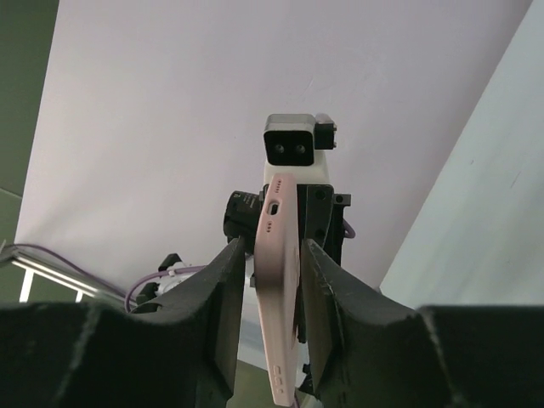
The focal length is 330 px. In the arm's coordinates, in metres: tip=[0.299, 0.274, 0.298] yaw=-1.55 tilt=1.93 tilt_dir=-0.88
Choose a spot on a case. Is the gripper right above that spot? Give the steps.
Case: pixel (280, 290)
Where the gripper would land: right of the image
Offset right in the image: about -0.016 m
Offset up in the image: about -0.005 m
Image right, in the arm's axes = (cos(yaw), sin(yaw)) = (cos(-1.55), sin(-1.55)) = (0.021, -1.000)
Image up, in the arm's axes = (-sin(yaw), cos(yaw)) = (1.000, 0.021)
Move = offset right * image right + offset up * image up = -0.016 * (0.021, -1.000) + (-0.005) * (1.000, 0.021) = (-0.005, 0.016) m
Goal = tip + move = (0.299, 0.274) + (-0.005, 0.016) = (0.294, 0.290) m
Distance to move = sqrt((-0.005)^2 + 0.016^2) = 0.017 m
Lined up (within 0.02 m)? 0.017 < 0.02, so yes
